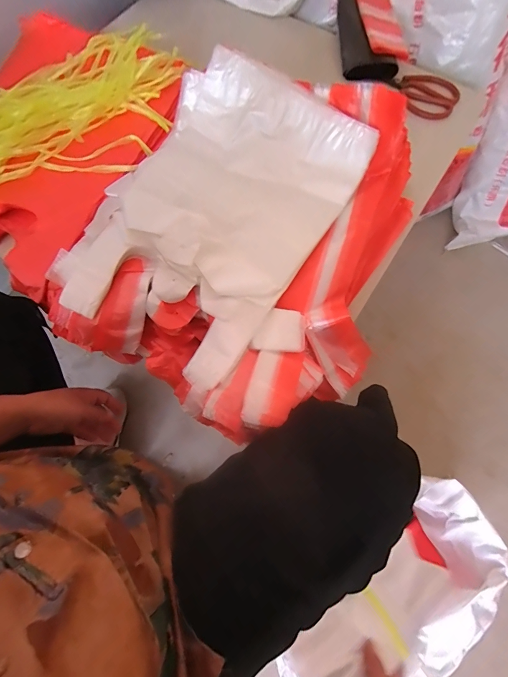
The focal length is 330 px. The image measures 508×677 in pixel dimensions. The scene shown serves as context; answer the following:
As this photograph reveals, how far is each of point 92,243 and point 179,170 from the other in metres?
0.161

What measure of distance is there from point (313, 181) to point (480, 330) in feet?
2.805

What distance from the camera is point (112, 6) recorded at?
2.744 feet

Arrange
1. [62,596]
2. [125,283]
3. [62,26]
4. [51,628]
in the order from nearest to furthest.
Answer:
[51,628]
[62,596]
[125,283]
[62,26]

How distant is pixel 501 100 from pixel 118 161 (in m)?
0.894

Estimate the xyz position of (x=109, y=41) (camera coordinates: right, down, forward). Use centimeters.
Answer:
(-28.0, -57.7, 64.9)

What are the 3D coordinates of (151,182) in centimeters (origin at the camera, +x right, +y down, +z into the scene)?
(-14.4, -22.0, 46.9)

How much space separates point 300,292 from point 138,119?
0.478 metres

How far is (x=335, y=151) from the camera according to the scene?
0.451 meters

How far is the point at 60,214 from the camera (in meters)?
0.559

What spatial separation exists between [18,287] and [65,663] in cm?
51.5

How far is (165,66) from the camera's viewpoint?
61.9cm

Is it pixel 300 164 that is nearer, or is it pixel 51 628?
pixel 51 628

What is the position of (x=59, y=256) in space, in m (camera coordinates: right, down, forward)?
(-0.269, -0.113, 0.462)

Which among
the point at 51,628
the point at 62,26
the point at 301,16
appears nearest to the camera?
the point at 51,628

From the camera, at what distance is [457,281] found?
3.403ft

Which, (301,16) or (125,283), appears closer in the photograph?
(125,283)

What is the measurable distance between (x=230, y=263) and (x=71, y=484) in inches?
12.08

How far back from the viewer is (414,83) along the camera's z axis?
66.9 centimetres

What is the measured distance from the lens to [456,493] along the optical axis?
1.960 feet

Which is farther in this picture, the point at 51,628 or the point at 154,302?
the point at 154,302

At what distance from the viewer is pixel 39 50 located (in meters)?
0.645

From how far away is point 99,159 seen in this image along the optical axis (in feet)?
1.972
